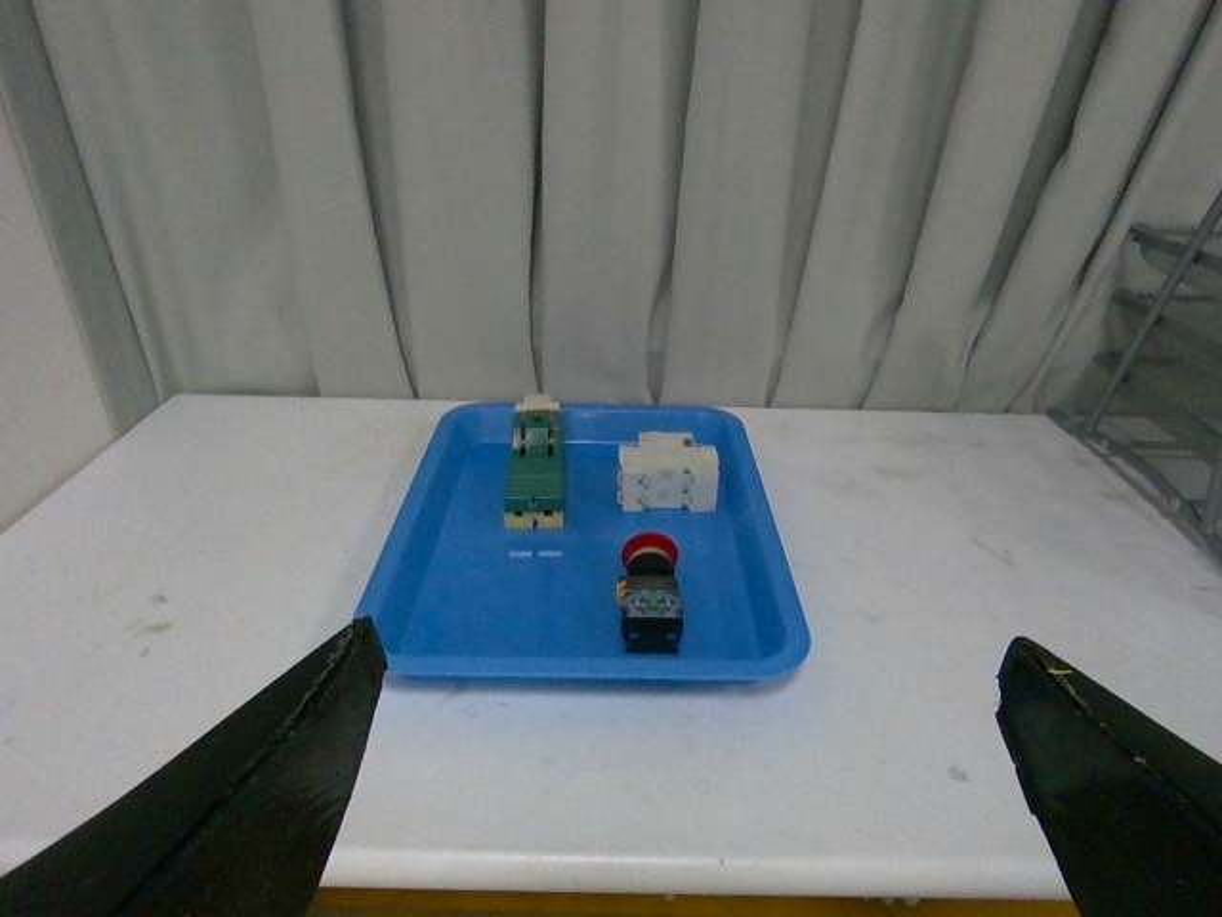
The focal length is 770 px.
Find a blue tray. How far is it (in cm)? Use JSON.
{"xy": [459, 591], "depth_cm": 51.1}
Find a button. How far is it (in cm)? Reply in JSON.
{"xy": [650, 591], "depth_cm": 46.3}
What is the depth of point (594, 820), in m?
0.37
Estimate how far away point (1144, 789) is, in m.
0.07
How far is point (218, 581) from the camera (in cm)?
51.6
